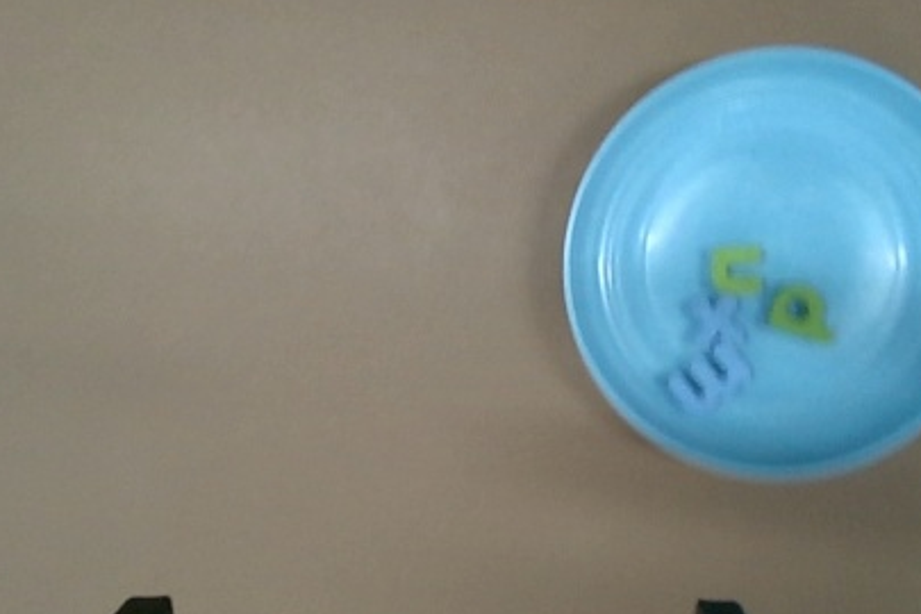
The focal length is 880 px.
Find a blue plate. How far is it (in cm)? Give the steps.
Pixel: (808, 158)
Edges: (784, 48), (784, 478)
Size in pixels = 478 - 48 = 430 px
Actual size: about 20.1 cm
Depth = focal length * actual size / size in pixels = 880 * 20.1 / 430 = 41.1 cm
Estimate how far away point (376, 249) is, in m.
0.457
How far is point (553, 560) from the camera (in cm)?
46.0
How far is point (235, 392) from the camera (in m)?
0.473
